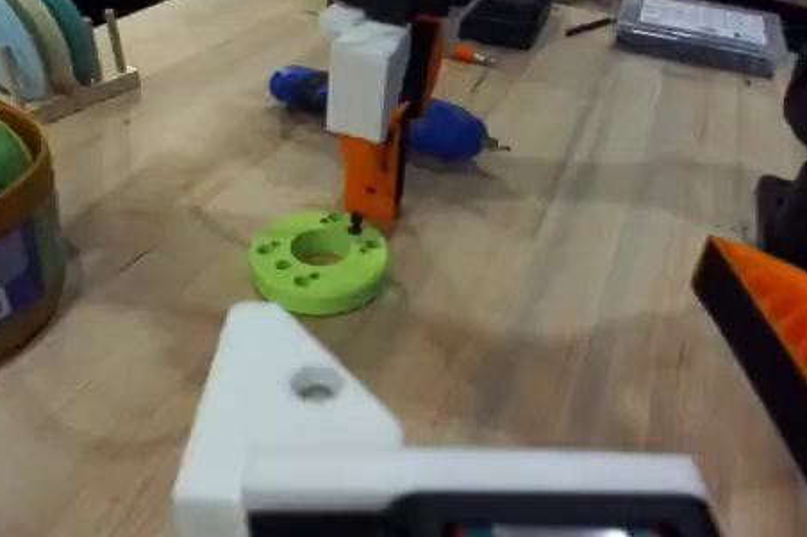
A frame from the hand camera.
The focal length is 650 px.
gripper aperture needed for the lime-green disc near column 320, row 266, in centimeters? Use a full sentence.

To fit around the lime-green disc near column 320, row 266, the fingers should spread 8.5 cm.

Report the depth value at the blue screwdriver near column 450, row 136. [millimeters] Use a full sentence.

In camera coordinates, the blue screwdriver near column 450, row 136 has a depth of 527 mm.

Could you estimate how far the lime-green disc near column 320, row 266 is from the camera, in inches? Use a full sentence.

The lime-green disc near column 320, row 266 sits 15.8 in from the camera.

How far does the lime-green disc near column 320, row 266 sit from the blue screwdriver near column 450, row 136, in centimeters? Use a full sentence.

A straight line from the blue screwdriver near column 450, row 136 to the lime-green disc near column 320, row 266 would be 18.4 cm long.

